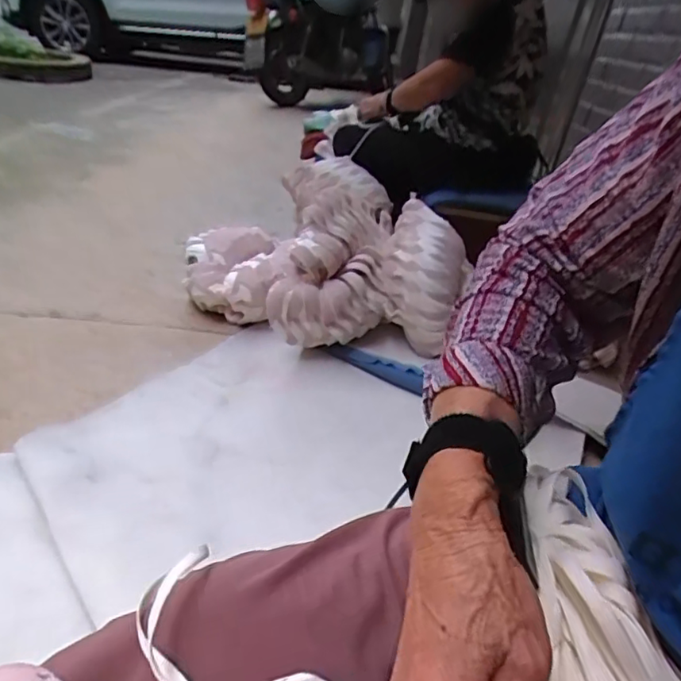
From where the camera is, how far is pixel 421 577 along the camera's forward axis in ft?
0.836

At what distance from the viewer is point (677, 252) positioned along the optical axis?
0.281m

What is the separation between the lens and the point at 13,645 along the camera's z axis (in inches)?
25.92

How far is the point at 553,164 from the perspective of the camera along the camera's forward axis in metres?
2.130

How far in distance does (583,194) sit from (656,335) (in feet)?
0.288

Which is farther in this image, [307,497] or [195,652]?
[307,497]

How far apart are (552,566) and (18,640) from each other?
0.637 m

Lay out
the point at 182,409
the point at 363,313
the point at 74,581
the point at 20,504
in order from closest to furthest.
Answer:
the point at 74,581, the point at 20,504, the point at 182,409, the point at 363,313

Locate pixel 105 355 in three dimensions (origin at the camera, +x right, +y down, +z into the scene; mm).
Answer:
(-508, 32, 1253)

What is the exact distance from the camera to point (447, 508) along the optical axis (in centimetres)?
26.4

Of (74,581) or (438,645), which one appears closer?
(438,645)

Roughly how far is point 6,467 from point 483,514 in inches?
35.06

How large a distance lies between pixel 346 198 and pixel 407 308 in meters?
0.344

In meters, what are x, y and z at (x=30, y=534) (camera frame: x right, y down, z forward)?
(-0.428, 0.268, 0.798)

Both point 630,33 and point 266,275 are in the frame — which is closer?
point 266,275

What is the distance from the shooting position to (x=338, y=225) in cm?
133.0

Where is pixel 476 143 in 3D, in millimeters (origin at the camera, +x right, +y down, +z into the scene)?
(367, -531, 1557)

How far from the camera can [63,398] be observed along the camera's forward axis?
113.1cm

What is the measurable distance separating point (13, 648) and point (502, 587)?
0.654m

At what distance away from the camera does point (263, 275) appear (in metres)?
1.397

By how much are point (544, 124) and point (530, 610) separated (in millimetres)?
2808

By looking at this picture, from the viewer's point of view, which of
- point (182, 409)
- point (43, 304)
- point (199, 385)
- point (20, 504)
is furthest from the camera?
point (43, 304)

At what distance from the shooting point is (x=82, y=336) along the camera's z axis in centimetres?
134.3
